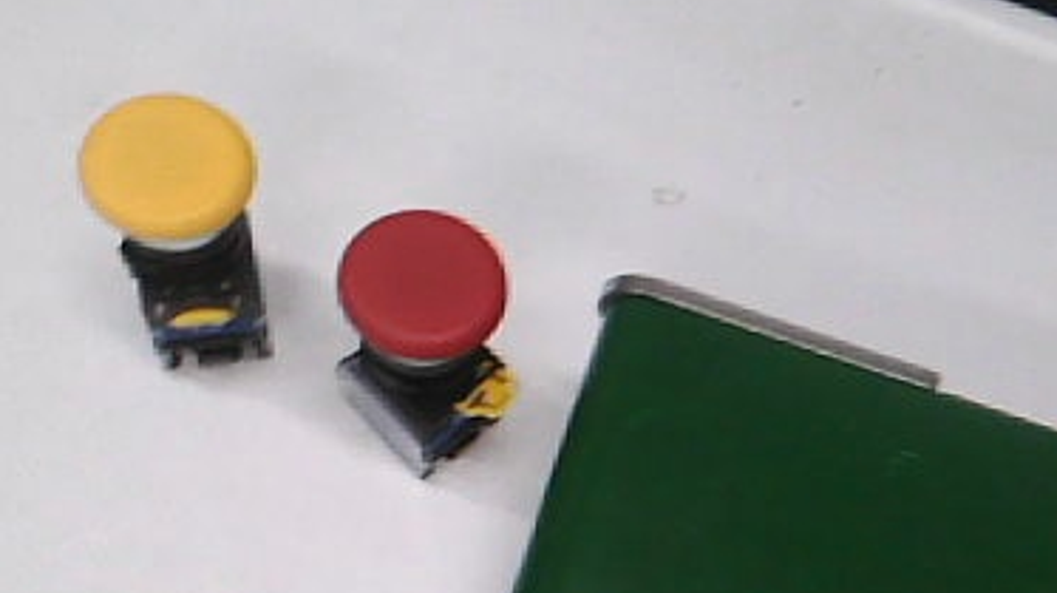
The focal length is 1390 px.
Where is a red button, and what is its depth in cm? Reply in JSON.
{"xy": [423, 287], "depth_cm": 31.4}
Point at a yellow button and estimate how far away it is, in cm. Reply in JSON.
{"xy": [165, 160], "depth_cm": 31.7}
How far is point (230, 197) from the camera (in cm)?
31.7
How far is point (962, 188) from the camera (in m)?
0.432
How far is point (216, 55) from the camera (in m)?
0.418
